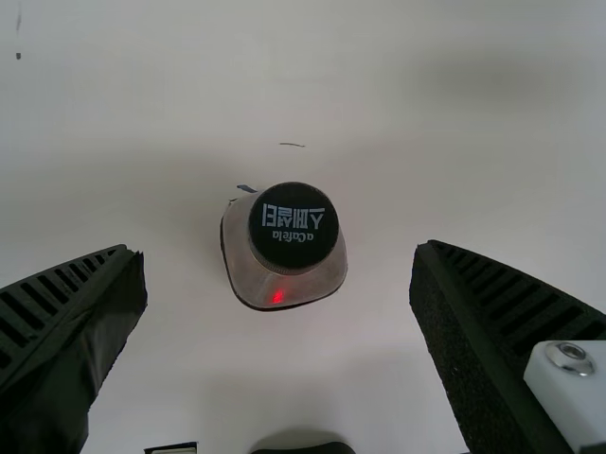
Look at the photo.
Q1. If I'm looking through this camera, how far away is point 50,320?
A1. The depth is 8.0 centimetres.

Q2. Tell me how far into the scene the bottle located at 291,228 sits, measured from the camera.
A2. Its depth is about 15.7 centimetres.

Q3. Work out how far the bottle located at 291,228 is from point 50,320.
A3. That's roughly 9.4 centimetres.

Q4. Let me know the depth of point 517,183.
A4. Point 517,183 sits about 36.8 centimetres away.

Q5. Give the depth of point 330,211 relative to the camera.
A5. I'd estimate 16.2 centimetres.

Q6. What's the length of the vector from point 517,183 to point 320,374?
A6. It's about 26.8 centimetres.

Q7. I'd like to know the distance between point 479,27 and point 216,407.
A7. Estimated: 46.5 centimetres.

